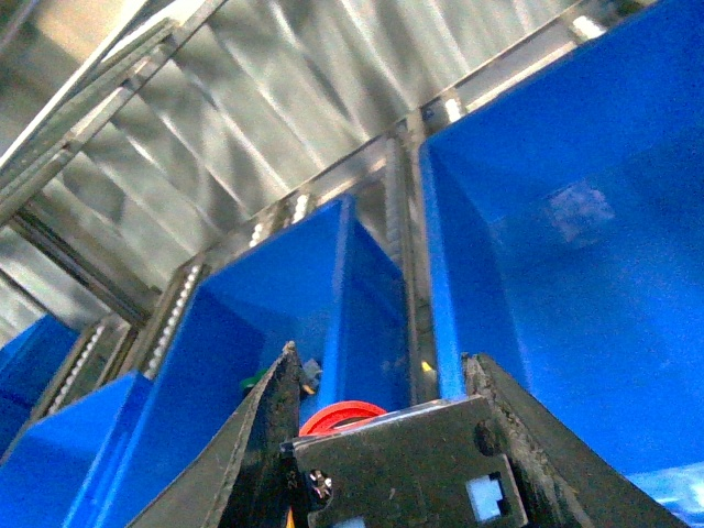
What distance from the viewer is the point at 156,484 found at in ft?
1.82

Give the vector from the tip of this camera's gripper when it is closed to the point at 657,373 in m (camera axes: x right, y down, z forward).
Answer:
(0.269, 0.073, 0.292)

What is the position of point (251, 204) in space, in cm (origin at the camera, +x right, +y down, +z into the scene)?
(-30.7, -19.7, 134.0)

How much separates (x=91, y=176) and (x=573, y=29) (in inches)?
52.78

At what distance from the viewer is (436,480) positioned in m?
0.07

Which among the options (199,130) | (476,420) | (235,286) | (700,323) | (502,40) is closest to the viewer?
(476,420)

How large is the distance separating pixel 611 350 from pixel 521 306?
0.12m

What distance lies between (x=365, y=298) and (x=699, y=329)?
1.095ft

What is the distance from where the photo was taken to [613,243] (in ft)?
1.68

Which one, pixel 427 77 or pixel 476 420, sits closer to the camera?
pixel 476 420

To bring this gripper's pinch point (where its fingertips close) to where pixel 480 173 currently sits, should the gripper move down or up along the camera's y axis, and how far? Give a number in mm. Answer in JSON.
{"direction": "up", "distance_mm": 155}

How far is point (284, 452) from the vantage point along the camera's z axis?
77mm

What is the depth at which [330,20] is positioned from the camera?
103.6 centimetres

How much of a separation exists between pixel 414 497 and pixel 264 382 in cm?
3.3

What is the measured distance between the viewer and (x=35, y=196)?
46.74 inches

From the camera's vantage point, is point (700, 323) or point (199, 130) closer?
point (700, 323)

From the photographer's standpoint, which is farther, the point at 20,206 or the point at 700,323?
the point at 20,206

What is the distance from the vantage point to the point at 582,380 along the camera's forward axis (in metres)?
0.43

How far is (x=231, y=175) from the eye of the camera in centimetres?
129.5

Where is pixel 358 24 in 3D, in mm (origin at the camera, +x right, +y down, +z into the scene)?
(15, -579, 1032)

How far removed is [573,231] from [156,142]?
114.8cm

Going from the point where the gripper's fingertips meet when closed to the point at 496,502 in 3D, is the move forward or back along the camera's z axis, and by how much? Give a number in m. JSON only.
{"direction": "back", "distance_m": 0.029}

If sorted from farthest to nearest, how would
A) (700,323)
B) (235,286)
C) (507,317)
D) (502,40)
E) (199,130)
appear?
(199,130) > (502,40) > (235,286) > (507,317) > (700,323)

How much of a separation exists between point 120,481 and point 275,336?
1.163 ft

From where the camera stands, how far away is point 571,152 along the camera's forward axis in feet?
1.90

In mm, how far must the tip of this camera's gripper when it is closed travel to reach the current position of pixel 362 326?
397

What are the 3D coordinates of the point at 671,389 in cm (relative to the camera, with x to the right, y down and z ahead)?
(27.7, 10.6, 37.5)
